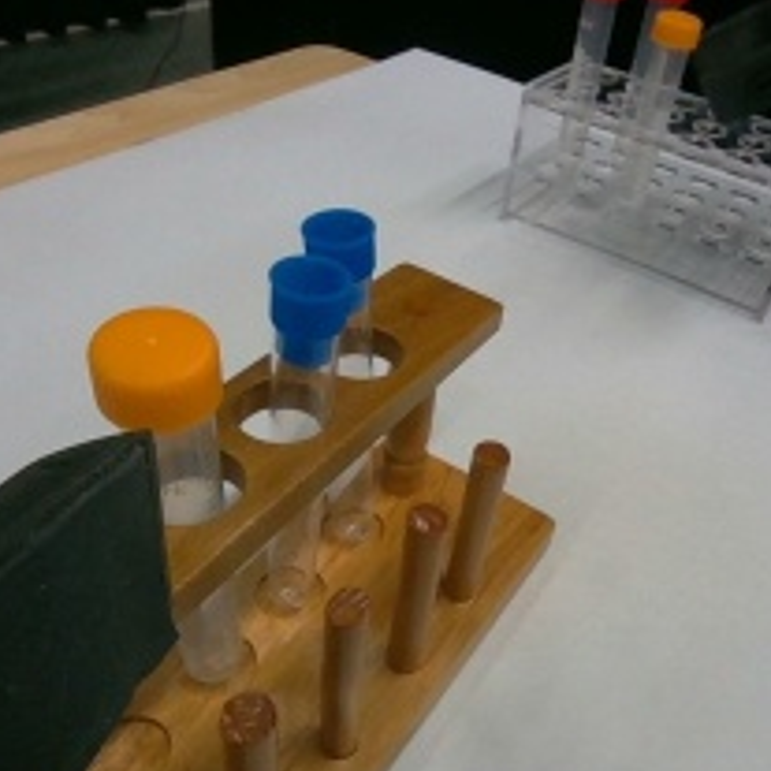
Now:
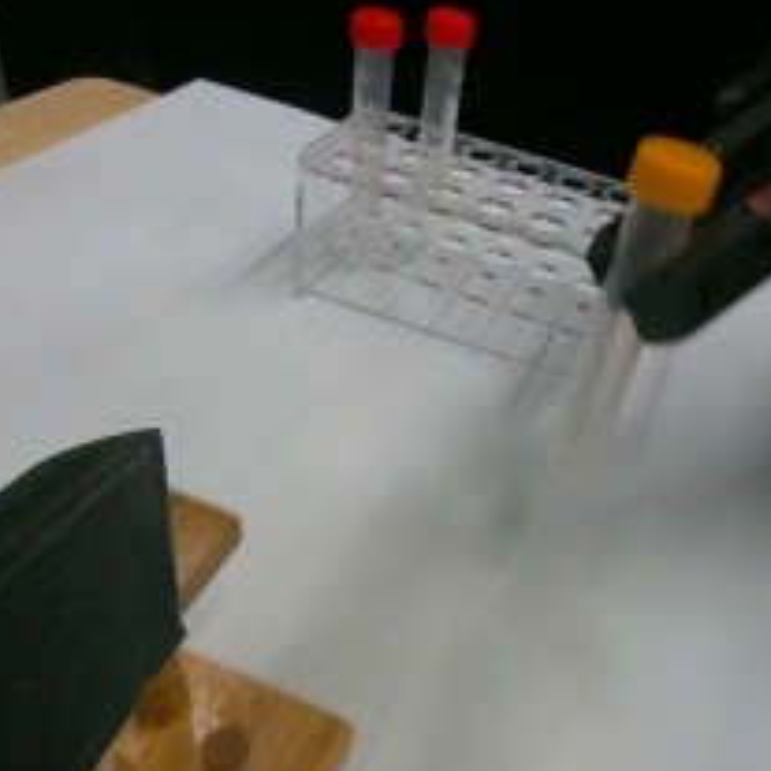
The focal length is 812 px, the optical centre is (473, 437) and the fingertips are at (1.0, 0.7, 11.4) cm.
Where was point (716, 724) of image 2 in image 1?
out of view
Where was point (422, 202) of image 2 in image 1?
[631, 136]
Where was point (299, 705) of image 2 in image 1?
[511, 500]
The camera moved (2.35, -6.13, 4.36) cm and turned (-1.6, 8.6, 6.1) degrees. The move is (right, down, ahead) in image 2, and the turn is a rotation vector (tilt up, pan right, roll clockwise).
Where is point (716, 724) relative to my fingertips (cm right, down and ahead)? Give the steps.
In image 1: out of view, so can't triangulate
Depth ≈ 26.1 cm
Right of the camera = (x − centre x) × depth ÷ focal length = (716 − 473) × 26.1 ÷ 812 = 7.8 cm
Down from the camera = (y − centre y) × depth ÷ focal length = (724 − 437) × 26.1 ÷ 812 = 9.2 cm
From the fingertips = (right, down, depth) − fingertips = (7.8, 9.2, 26.1) − (1.0, 0.7, 11.4) = (6.8, 8.5, 14.7) cm
Would closing now pinch that exact spot? no
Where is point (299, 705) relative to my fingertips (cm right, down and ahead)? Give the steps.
In image 1: (511, 500)
Lens distortion: small
With the camera's turn undone = (511, 500) rotated by (1.6, -8.6, -6.1) degrees = (394, 480)
Shift in y = 480 − 705 = -225 px
Pixels from centre = 480 − 437 = 43 px
Depth = (focal length × move down − pixels from centre × move ahead) ÷ shift = (812 × (-6.13) − 43 × 4.36) ÷ (-225) = (-4977.56 − 187.48) ÷ (-225) = -5165.04 ÷ (-225) = 23.0 cm
Right of the camera = (x − centre x) × depth ÷ focal length = (299 − 473) × 23.0 ÷ 812 = -4.9 cm
Down from the camera = (y − centre y) × depth ÷ focal length = (705 − 437) × 23.0 ÷ 812 = 7.6 cm
From the fingertips = (right, down, depth) − fingertips = (-4.9, 7.6, 23.0) − (1.0, 0.7, 11.4) = (-5.9, 6.9, 11.6) cm
Would closing now pinch that exact spot? no
